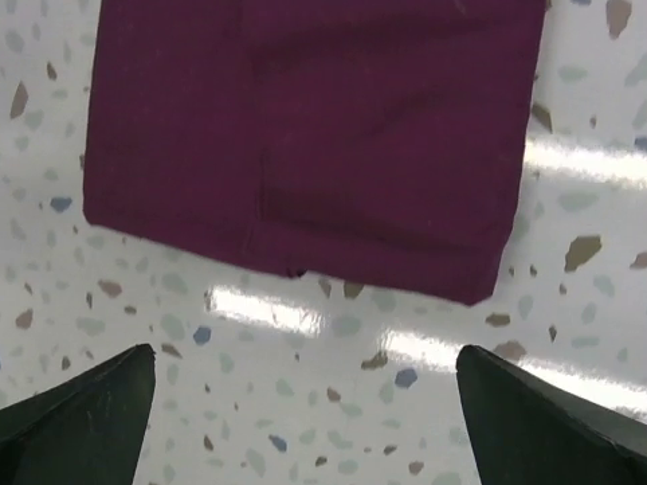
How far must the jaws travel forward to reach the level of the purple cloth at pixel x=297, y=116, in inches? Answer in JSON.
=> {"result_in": 7.2}
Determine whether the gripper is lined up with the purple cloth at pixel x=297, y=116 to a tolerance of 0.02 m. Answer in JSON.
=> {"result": false}
